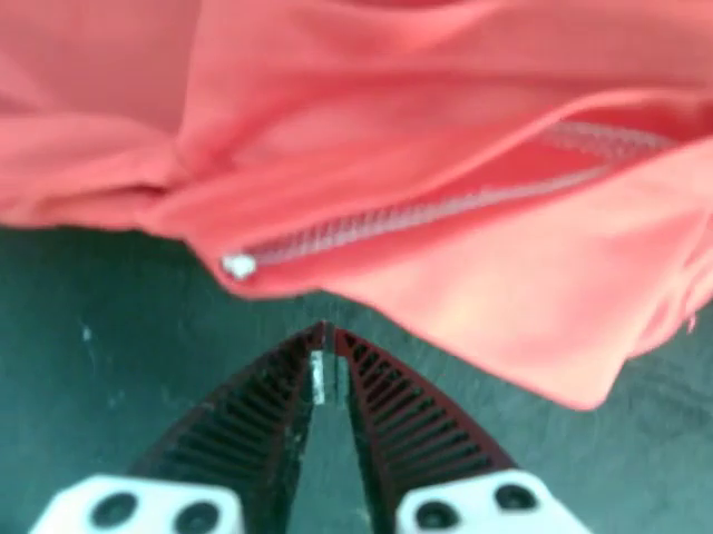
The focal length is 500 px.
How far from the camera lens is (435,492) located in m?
0.077

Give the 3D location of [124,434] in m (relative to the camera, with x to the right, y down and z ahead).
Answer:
(-0.105, 0.072, 0.216)

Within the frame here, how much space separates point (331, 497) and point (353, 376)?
0.142 metres

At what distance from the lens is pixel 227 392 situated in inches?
4.01

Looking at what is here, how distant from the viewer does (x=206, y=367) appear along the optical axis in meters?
0.192

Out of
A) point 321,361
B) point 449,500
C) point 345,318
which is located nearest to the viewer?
point 449,500

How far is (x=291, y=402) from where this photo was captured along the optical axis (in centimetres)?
10.3

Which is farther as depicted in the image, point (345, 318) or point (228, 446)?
point (345, 318)

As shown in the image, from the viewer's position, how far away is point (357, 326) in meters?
0.171

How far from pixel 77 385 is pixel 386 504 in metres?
0.172

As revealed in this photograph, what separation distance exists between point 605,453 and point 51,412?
0.229m

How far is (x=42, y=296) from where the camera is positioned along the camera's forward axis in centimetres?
17.9

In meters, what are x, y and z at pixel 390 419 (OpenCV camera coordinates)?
(0.004, 0.030, 0.098)

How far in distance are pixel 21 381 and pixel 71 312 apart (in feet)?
0.161

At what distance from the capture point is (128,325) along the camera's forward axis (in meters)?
0.184

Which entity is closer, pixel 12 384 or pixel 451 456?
pixel 451 456

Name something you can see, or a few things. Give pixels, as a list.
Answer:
- zip (401,217)
- red shirt (446,145)

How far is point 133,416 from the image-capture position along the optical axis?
21.0 centimetres
